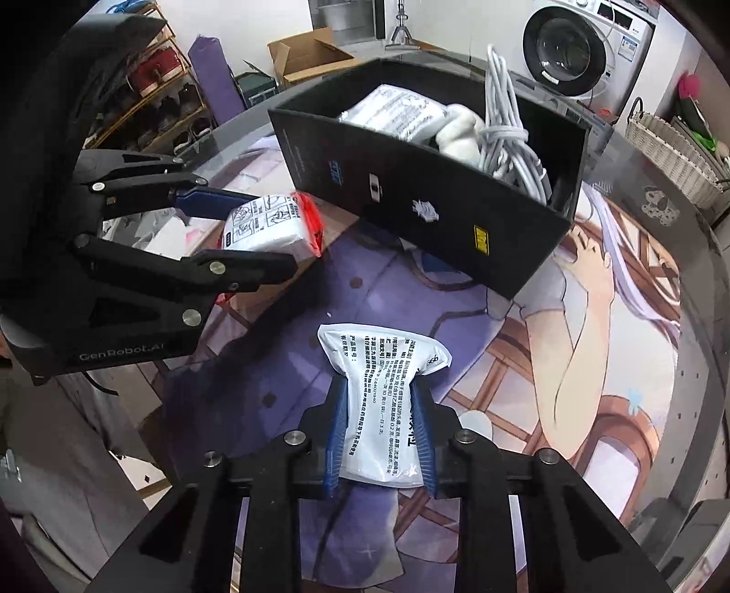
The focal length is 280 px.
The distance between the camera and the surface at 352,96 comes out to 16.3 cm.
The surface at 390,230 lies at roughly 16.7 cm from the camera.
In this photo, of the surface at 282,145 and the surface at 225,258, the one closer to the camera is the surface at 225,258.
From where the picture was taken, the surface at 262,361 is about 14.3 cm away.
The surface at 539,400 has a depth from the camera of 12.8 cm.
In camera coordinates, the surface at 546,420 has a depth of 12.4 cm.
